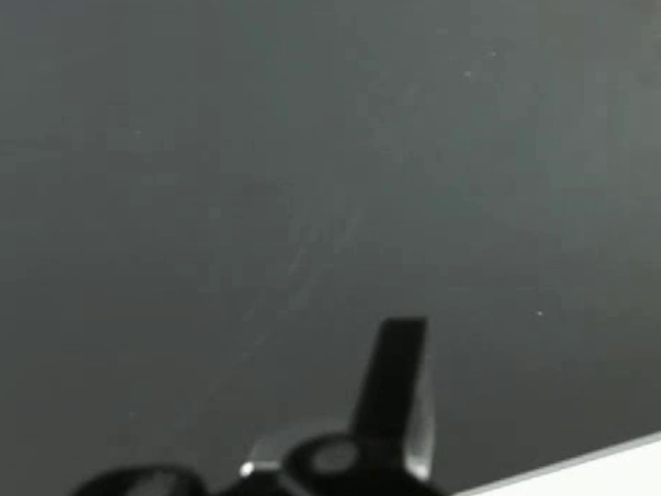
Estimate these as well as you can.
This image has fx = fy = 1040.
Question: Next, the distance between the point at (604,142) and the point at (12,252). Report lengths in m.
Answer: approx 0.374 m

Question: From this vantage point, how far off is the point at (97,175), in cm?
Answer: 65.9 cm from the camera.

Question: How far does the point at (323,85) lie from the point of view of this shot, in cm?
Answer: It's 60.7 cm away.

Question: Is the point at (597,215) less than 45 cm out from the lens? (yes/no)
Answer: no

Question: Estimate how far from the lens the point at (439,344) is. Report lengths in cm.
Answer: It's roughly 69.4 cm from the lens.

